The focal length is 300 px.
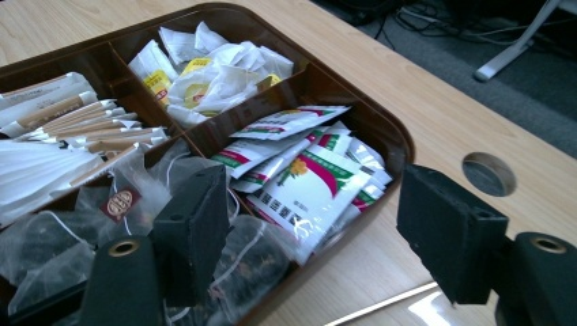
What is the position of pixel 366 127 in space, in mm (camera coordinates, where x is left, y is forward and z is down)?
(-65, 243, -29)

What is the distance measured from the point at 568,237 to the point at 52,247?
370 millimetres

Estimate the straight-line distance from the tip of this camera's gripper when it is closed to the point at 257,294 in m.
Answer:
0.088

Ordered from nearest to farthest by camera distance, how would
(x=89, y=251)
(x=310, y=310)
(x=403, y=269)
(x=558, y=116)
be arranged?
1. (x=89, y=251)
2. (x=310, y=310)
3. (x=403, y=269)
4. (x=558, y=116)

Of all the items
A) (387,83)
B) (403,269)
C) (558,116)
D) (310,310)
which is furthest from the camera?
(558,116)

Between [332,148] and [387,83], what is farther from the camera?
[387,83]

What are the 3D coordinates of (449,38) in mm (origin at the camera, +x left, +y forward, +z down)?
(-865, 1570, -665)

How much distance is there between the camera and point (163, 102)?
26.0cm

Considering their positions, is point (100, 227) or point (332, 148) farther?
point (332, 148)

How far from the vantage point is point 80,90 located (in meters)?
0.238

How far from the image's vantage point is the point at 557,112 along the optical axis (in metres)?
1.300

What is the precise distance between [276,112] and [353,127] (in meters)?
0.069

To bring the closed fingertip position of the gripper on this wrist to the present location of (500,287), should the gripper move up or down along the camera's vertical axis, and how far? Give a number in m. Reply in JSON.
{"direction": "down", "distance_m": 0.021}

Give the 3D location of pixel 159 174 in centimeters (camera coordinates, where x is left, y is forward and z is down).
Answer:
(8.1, 18.6, 0.7)

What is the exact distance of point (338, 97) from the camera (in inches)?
9.84

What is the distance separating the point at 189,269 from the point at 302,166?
0.491ft

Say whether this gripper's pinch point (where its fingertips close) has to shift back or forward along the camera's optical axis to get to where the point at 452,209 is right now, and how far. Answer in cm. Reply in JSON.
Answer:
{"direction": "back", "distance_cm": 4.0}

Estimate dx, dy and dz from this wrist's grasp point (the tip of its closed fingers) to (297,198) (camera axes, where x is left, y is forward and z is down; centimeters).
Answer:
(0.3, 8.4, 1.8)

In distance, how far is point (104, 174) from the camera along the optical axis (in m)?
0.186

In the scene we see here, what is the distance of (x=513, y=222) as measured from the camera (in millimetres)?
249

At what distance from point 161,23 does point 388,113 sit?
0.220 meters

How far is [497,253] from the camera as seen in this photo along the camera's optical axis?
66 mm

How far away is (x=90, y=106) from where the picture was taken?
0.236 metres

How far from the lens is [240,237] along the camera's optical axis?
167 millimetres

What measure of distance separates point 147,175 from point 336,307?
0.500 feet

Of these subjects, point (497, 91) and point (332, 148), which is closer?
point (332, 148)

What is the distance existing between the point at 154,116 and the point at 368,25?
1.602m
